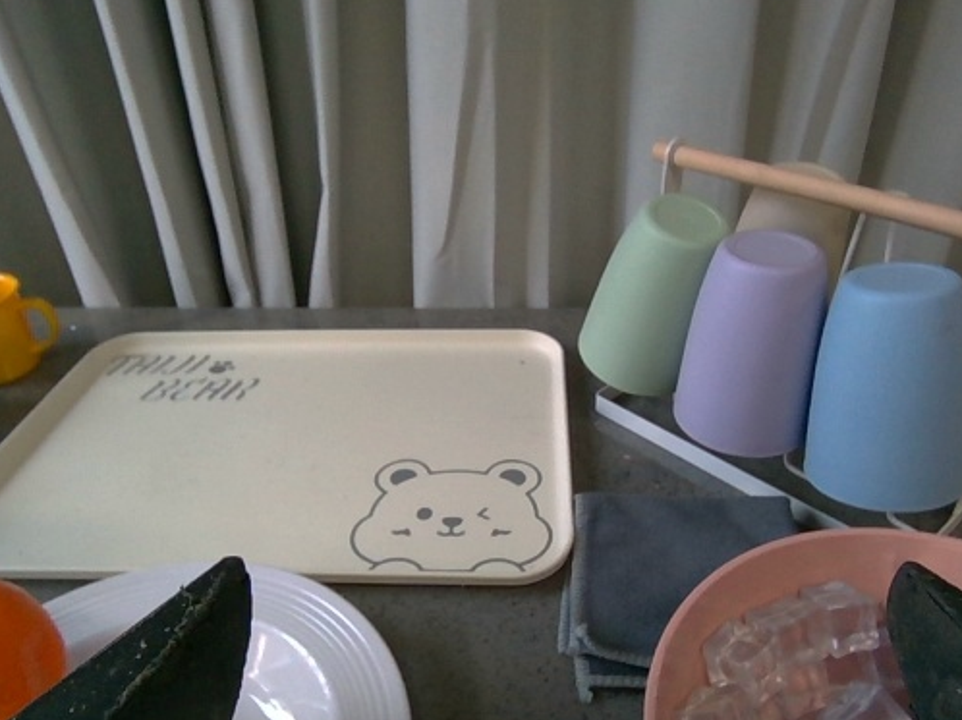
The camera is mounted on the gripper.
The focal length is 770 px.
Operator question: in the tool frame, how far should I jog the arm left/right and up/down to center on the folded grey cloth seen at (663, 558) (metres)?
right by 0.07 and down by 0.20
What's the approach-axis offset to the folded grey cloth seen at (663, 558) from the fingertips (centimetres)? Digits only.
24
